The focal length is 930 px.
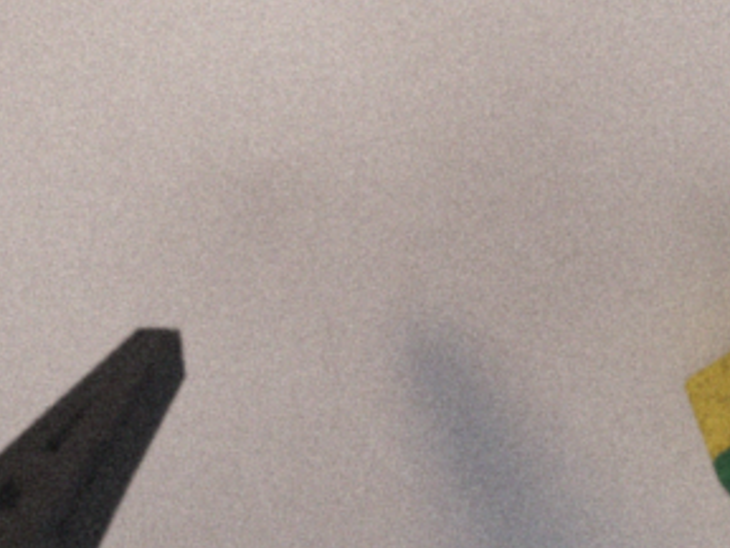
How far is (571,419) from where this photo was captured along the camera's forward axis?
20.8 cm

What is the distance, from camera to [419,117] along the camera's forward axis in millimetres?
179

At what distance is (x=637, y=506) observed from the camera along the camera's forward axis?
216 millimetres

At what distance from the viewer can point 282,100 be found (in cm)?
18.1

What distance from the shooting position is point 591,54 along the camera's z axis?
169 millimetres

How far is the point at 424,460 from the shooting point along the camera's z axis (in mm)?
217
